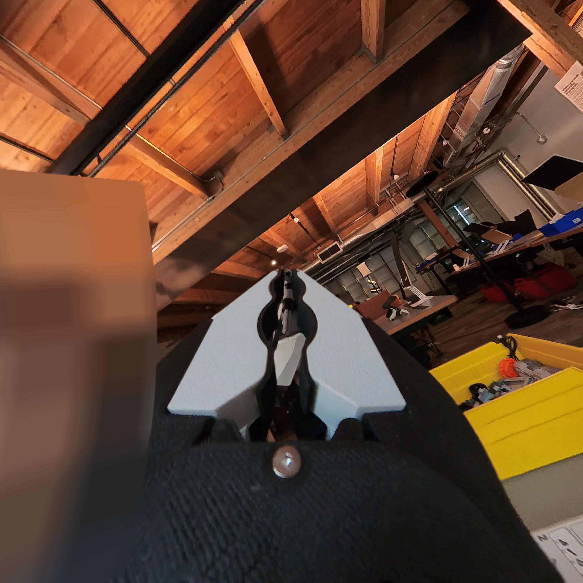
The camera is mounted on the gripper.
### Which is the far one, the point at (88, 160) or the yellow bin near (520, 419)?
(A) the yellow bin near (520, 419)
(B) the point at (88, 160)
(B) the point at (88, 160)

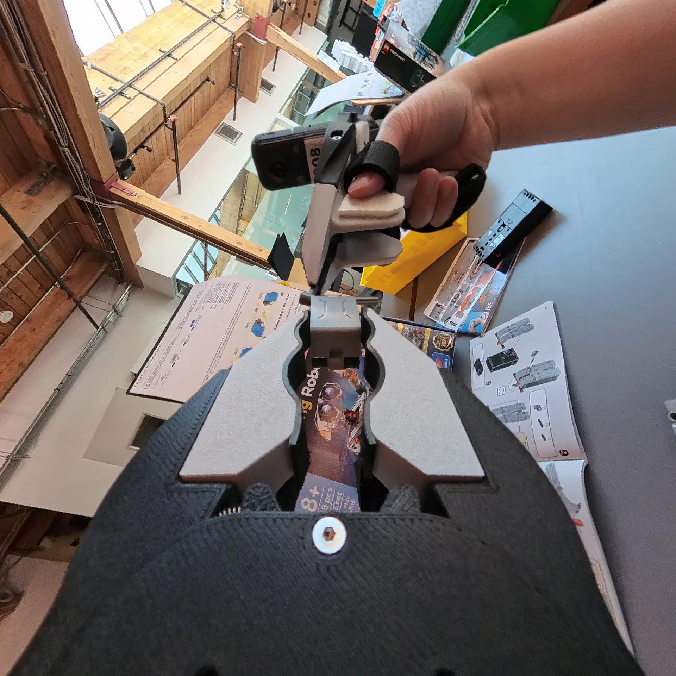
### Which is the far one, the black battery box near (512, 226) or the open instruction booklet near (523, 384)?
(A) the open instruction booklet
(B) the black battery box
(B) the black battery box

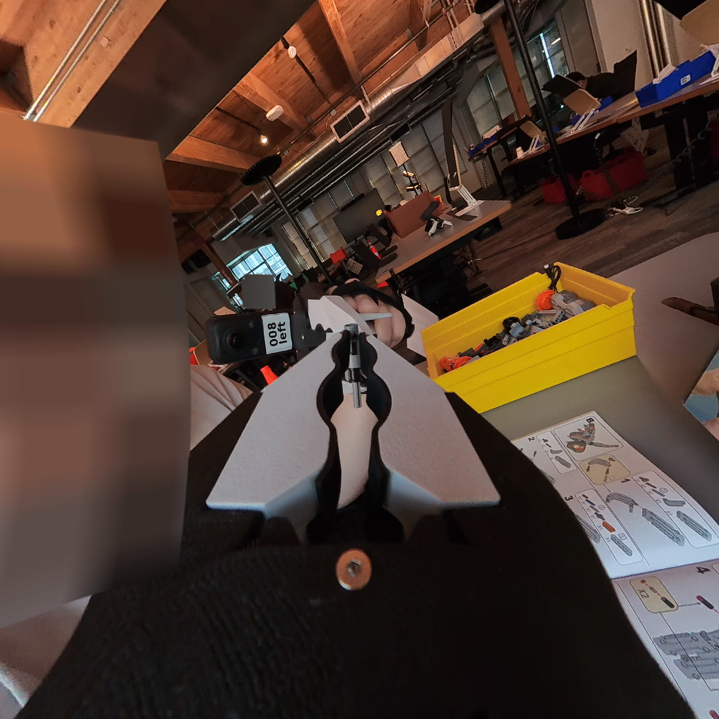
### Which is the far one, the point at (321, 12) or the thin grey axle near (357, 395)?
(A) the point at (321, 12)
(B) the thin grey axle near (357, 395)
(A) the point at (321, 12)

